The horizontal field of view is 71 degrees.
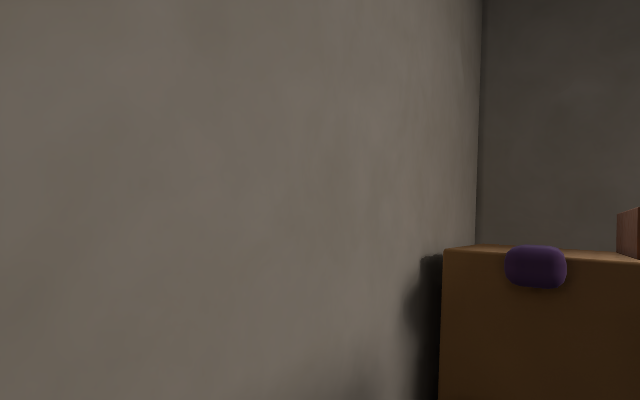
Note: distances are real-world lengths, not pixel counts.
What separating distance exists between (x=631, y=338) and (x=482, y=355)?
447 mm

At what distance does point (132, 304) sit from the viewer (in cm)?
54.4

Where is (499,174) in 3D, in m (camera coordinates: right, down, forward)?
(1.092, -0.155, 2.725)

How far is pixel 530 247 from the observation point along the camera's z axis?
142.6cm

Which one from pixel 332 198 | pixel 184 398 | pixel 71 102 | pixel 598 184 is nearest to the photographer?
pixel 71 102

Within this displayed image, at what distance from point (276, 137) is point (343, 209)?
0.323 metres

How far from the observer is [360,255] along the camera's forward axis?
1.170 meters

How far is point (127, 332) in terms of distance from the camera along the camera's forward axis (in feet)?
1.768

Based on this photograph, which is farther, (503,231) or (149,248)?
(503,231)

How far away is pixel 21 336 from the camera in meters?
0.432

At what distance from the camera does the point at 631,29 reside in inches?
96.67

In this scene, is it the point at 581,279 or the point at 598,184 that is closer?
the point at 581,279

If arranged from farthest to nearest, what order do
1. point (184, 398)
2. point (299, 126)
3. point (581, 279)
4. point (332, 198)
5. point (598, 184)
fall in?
point (598, 184), point (581, 279), point (332, 198), point (299, 126), point (184, 398)

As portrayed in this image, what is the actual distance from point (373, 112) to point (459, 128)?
1197 millimetres

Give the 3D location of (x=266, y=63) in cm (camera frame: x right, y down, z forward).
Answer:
(-9.3, -23.8, 78.0)

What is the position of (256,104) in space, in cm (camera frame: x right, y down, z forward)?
(-10.7, -16.1, 75.7)

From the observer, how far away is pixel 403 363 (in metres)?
1.522

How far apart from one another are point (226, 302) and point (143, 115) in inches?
12.23

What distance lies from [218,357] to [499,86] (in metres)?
2.602

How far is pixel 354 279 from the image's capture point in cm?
113.9

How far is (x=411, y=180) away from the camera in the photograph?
1.559m

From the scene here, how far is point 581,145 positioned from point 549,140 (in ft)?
0.543

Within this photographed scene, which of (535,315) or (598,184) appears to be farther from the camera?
(598,184)
